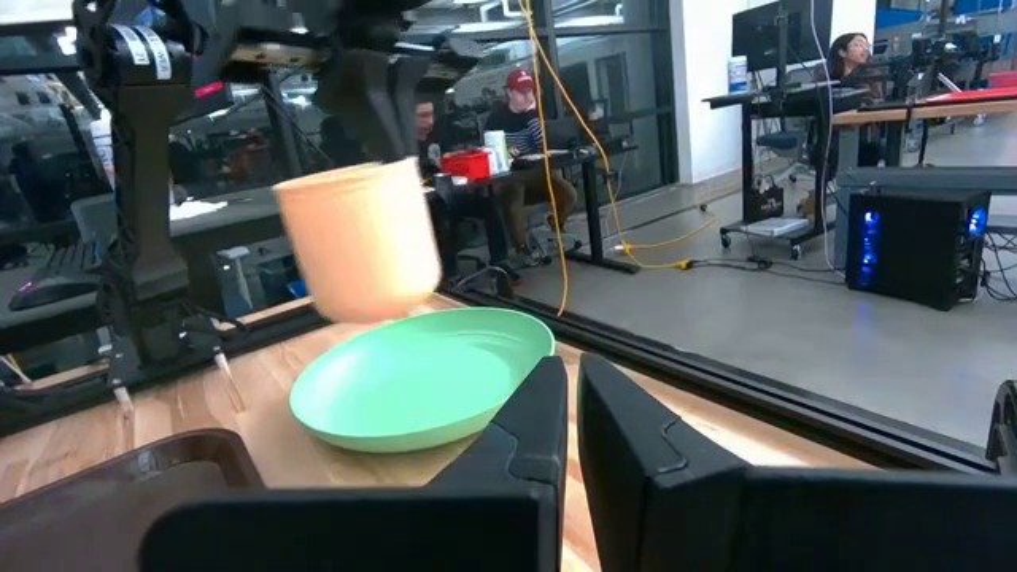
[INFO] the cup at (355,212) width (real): 8.2 centimetres
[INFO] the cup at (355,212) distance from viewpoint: 29.3 centimetres
